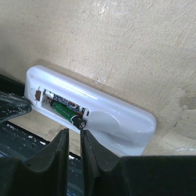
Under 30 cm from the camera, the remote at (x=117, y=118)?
Yes.
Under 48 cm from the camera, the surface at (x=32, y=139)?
Yes.
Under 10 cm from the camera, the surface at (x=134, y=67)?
No.
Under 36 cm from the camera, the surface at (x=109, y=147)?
Yes.
